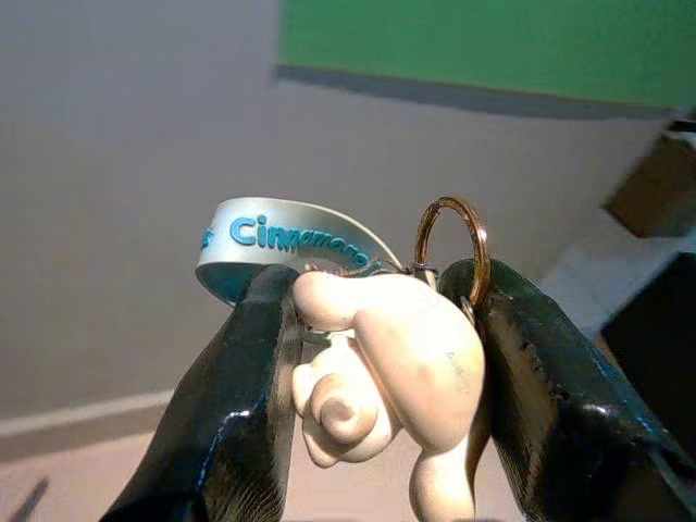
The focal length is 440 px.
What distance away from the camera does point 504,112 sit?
47.9 centimetres

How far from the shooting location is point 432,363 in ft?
0.221

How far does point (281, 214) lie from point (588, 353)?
77 mm

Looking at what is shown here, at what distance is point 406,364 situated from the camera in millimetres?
68

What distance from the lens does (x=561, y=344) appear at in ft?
0.205

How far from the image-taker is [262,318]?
72mm

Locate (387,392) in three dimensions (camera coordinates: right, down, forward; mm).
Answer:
(6, 22, 71)

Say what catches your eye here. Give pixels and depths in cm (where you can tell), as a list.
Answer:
- brass ring [445,200]
- white-and-blue strap [283,234]: 11.2 cm
- keychain [381,358]: 7.1 cm

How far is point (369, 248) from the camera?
4.54 inches

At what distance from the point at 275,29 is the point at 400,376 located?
1.146ft

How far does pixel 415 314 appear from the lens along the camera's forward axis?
0.073 meters

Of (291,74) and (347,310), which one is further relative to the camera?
(291,74)

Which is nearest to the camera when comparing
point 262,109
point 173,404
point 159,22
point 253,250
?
point 173,404

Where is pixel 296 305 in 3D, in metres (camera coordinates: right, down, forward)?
(-0.009, 0.009, 0.080)

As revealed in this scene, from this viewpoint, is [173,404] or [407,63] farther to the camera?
[407,63]

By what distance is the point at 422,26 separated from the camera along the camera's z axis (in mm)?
378

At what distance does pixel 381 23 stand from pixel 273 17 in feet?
0.294
